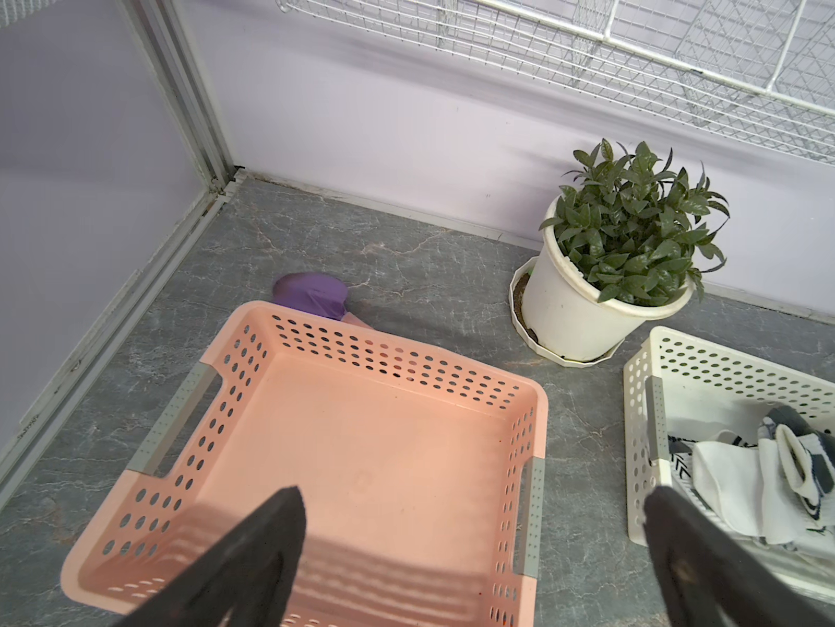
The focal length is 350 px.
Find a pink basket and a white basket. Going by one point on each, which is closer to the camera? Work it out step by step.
Pink basket: pixel (405, 434), depth ≈ 36.8 cm
White basket: pixel (694, 380), depth ≈ 46.3 cm
Depths: 36.8 < 46.3
Closer to the camera: pink basket
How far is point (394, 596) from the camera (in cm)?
29.9
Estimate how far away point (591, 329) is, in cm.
38.3
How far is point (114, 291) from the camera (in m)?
0.42
